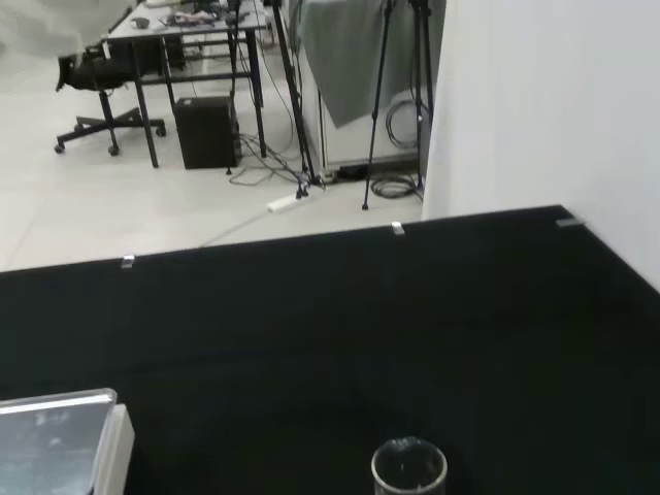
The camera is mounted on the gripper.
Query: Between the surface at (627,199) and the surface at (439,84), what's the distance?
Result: approx. 89 centimetres
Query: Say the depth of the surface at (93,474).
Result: approx. 63 centimetres
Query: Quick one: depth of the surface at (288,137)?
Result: approx. 378 centimetres
